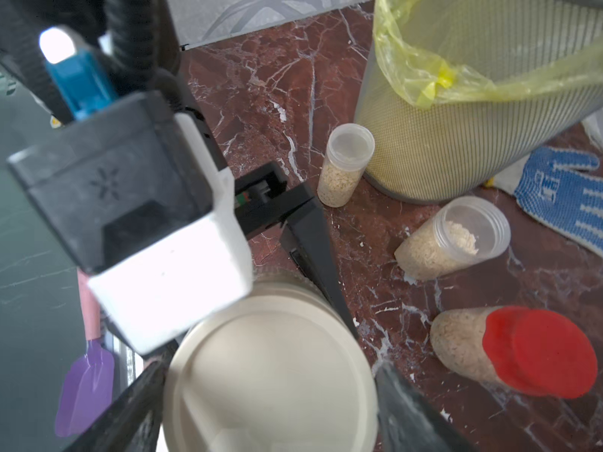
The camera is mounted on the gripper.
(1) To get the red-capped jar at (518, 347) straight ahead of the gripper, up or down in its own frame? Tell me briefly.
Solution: It's down.
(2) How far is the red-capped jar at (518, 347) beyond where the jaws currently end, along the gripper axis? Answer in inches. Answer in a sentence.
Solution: The forward distance from the fingertips along the approach axis to the red-capped jar at (518, 347) is 3.6 inches.
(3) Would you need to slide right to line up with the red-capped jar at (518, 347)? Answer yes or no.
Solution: Yes.
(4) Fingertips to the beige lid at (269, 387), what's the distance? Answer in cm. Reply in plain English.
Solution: Straight-line range from the fingertips to the beige lid at (269, 387): 0.7 centimeters.
